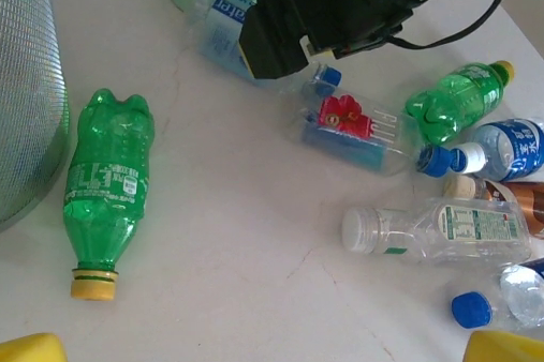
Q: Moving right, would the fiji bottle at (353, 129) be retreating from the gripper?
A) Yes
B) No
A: A) Yes
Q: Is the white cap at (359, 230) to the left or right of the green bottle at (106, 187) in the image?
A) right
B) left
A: A) right
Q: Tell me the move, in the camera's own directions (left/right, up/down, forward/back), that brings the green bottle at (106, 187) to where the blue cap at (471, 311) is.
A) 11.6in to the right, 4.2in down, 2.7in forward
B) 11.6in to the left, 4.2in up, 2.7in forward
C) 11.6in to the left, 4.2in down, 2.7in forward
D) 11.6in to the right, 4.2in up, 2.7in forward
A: A) 11.6in to the right, 4.2in down, 2.7in forward
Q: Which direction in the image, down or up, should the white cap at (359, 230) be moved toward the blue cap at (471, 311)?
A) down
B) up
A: A) down
